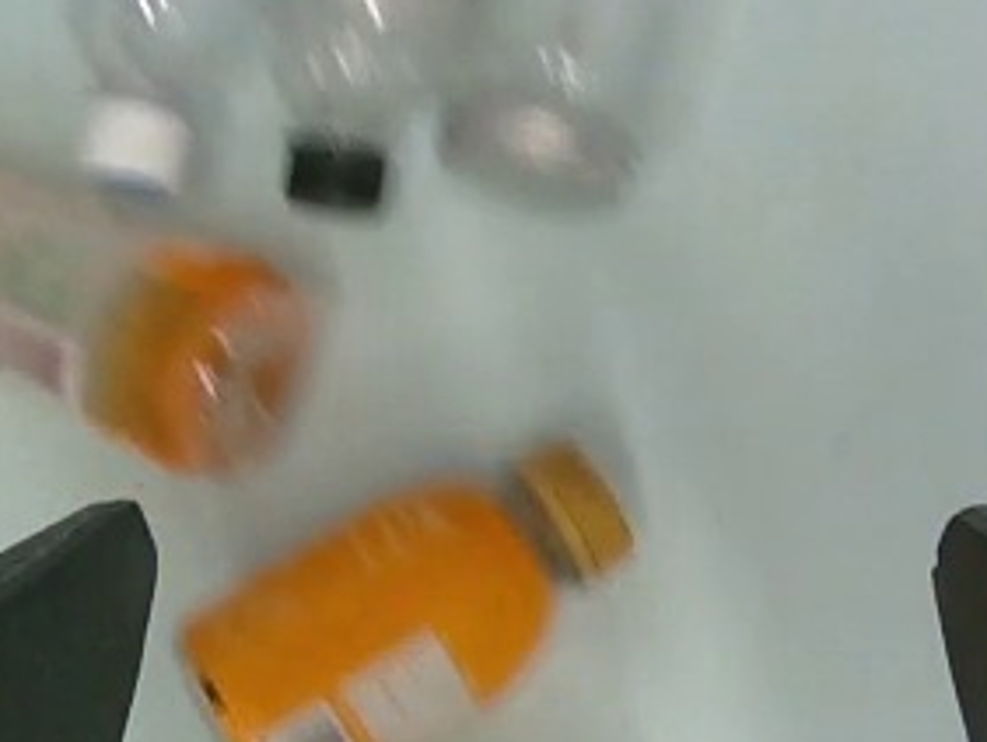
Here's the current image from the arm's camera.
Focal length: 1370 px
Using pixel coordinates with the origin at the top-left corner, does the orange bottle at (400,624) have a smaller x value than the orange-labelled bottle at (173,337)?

No

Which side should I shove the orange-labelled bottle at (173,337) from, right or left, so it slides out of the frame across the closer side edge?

Right

